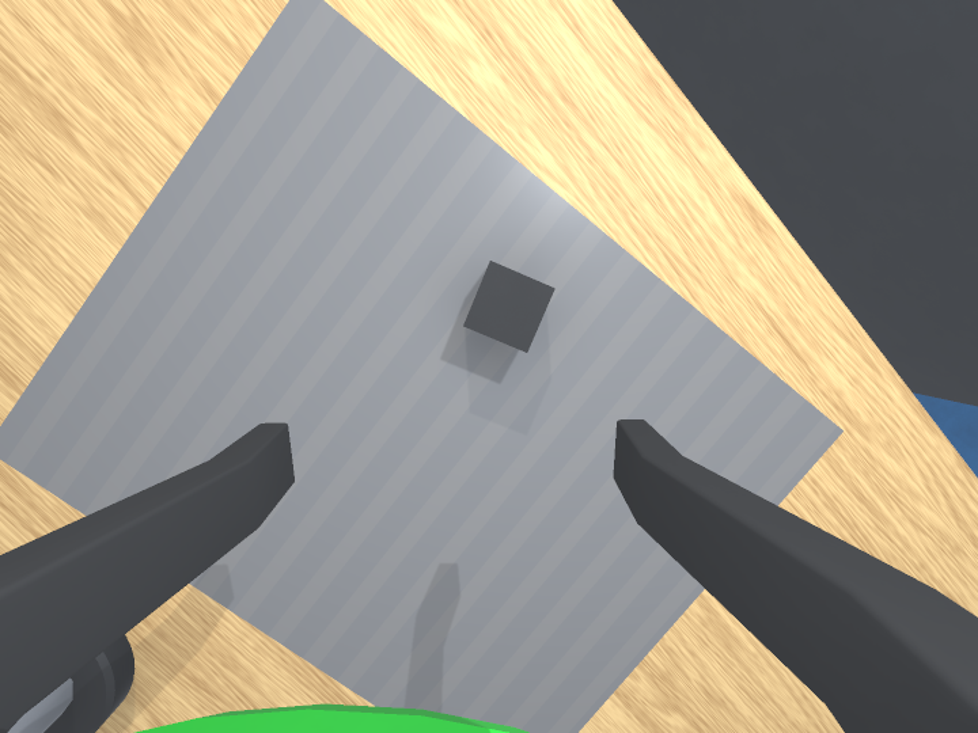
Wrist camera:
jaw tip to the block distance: 12.5 cm
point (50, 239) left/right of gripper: left
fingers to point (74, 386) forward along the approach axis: 14.5 cm
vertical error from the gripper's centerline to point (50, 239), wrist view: 5.7 cm up
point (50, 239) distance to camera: 27.6 cm
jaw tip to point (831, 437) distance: 27.5 cm
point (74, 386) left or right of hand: left
